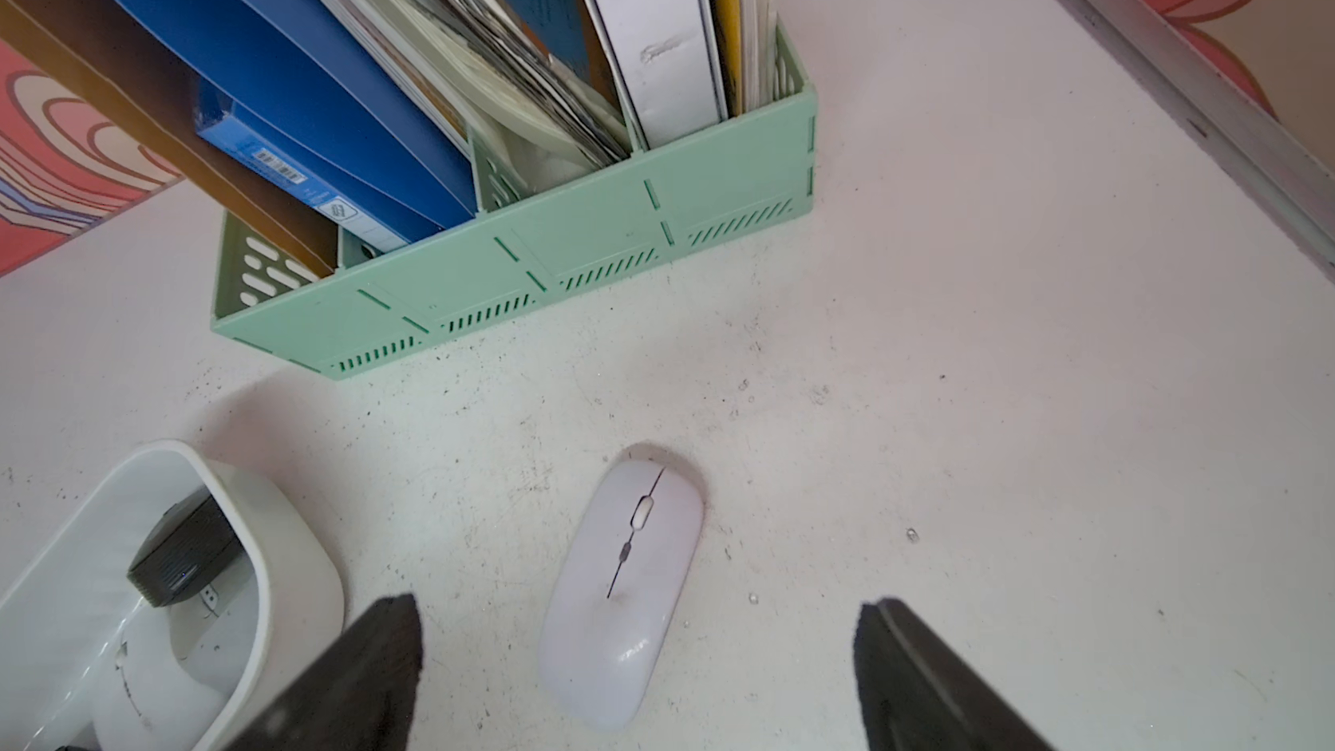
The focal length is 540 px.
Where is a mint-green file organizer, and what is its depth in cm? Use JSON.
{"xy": [697, 191], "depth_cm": 27.6}
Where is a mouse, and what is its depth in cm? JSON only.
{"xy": [618, 590], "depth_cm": 24.9}
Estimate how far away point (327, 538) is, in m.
0.327
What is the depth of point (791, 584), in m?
0.254
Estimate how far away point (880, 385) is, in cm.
27.4
